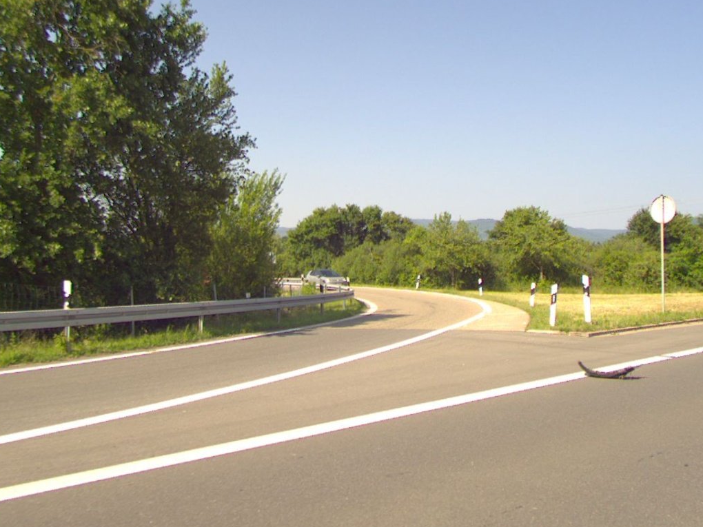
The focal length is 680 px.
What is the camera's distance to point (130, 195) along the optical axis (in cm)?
1654

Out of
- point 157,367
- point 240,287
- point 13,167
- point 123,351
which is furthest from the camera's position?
point 240,287

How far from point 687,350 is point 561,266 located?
52.9m

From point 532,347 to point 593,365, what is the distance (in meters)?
2.27

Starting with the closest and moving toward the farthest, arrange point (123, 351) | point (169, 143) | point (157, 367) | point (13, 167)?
point (157, 367)
point (123, 351)
point (13, 167)
point (169, 143)

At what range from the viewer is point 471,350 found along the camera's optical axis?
1203 cm

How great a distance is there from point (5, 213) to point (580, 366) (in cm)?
1118

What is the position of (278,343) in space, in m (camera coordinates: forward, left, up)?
(13.70, 1.48, -1.54)

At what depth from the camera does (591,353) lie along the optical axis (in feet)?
37.7

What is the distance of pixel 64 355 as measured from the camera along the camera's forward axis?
11.8m

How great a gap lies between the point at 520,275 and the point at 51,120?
54.0m

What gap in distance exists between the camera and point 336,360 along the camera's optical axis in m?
10.7

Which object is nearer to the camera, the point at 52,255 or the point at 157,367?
the point at 157,367

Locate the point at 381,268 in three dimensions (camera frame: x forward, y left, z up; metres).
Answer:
(66.79, -2.83, -0.48)

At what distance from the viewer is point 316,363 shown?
33.9 ft

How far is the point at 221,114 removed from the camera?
18.5 metres

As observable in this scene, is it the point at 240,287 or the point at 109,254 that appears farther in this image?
the point at 240,287

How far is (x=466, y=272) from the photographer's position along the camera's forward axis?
213 feet

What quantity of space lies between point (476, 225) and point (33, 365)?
2028 inches

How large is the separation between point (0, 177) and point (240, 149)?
27.1 feet

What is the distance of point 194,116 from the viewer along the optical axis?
690 inches

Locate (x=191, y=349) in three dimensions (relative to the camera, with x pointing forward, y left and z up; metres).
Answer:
(12.84, 3.04, -1.58)
